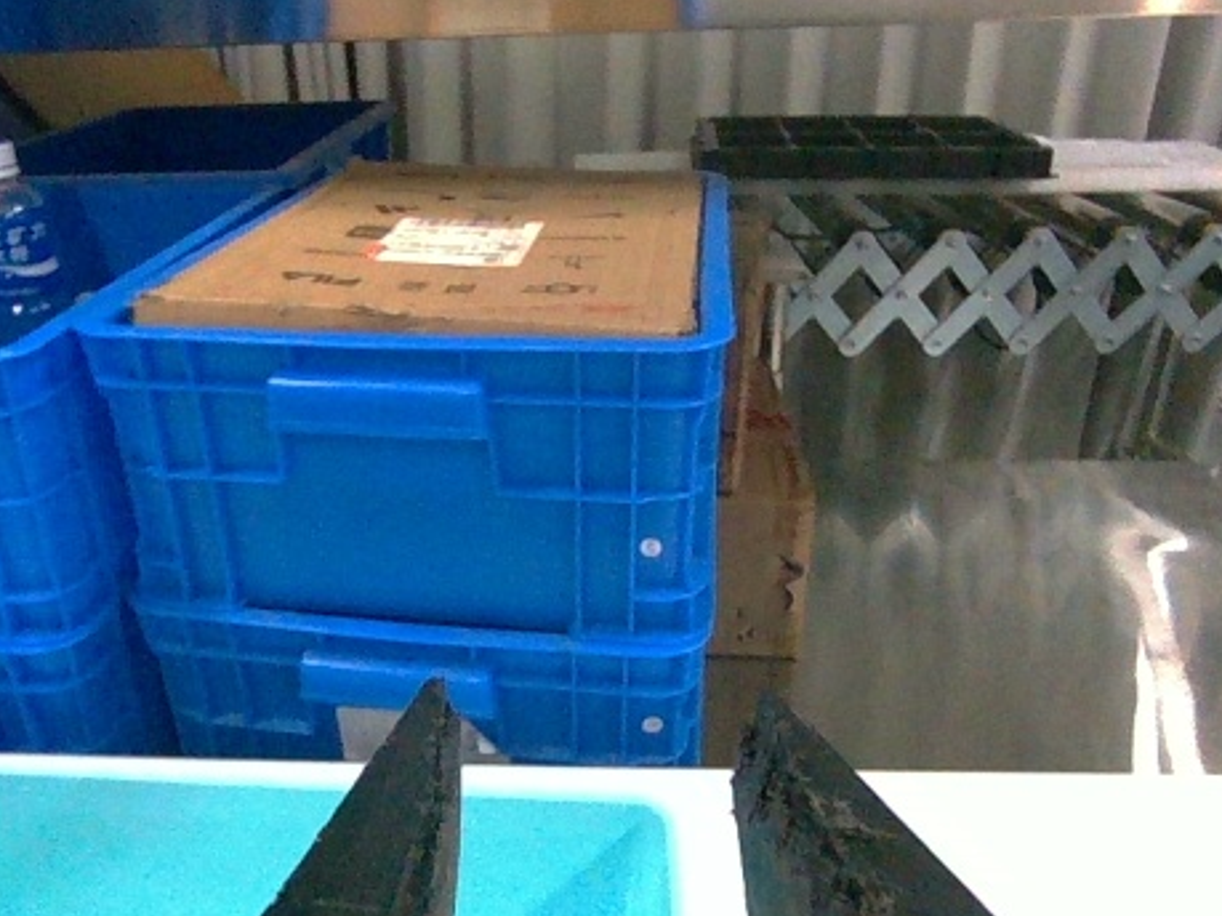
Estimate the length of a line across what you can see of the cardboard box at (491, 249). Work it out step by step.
Actual size ≈ 28.6 cm
Endpoints: (229, 243), (697, 255)
Apparent size = √((697 − 229)² + (255 − 243)²) = 468 px
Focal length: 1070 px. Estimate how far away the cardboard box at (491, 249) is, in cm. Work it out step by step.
Distance from the camera = focal length × actual size ÷ apparent size = 1070 × 28.6 ÷ 468 = 65.4 cm
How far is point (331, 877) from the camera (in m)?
0.074
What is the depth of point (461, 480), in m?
0.521
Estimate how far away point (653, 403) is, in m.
0.482
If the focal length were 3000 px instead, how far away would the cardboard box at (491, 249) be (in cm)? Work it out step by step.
Distance from the camera = focal length × actual size ÷ apparent size = 3000 × 28.6 ÷ 468 = 183.3 cm
